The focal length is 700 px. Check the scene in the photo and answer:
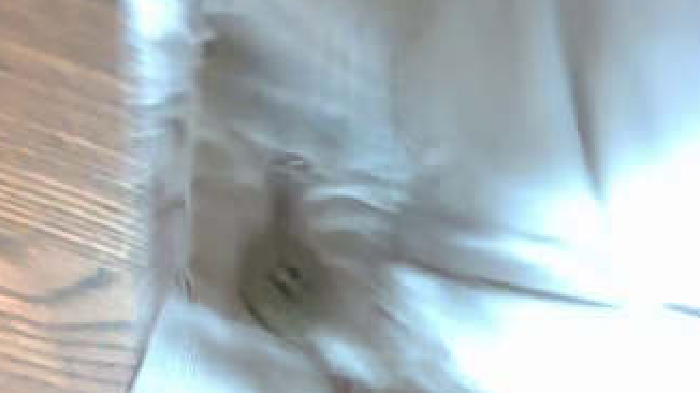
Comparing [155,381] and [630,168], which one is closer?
[630,168]

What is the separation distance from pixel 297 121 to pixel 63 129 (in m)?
0.07

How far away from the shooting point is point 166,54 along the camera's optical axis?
184 millimetres

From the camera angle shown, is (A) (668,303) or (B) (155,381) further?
(B) (155,381)

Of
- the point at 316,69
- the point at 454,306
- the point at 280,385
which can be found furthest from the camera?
the point at 280,385

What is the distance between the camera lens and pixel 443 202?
19.3cm

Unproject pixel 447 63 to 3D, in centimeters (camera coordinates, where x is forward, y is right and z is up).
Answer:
(17.7, 2.4, 3.3)

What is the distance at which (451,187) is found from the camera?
19.1 centimetres

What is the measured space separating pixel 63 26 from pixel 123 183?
4.7 centimetres

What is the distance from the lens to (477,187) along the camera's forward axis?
189mm

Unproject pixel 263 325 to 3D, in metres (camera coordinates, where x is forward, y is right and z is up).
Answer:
(0.220, -0.028, -0.041)

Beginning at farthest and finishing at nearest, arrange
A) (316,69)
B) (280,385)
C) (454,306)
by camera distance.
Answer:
(280,385) > (454,306) > (316,69)

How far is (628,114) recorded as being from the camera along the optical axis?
0.581ft

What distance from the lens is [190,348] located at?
228 millimetres

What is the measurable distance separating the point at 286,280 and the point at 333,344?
0.03m

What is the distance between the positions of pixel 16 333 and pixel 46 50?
0.348 ft

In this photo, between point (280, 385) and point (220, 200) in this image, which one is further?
point (280, 385)

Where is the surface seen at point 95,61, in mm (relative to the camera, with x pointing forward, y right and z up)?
(187, -69, 36)

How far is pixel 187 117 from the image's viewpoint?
7.53 inches

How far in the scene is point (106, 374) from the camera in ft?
0.79

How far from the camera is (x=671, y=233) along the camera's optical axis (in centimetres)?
19.0

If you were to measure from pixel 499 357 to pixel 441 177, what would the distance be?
6.2 centimetres
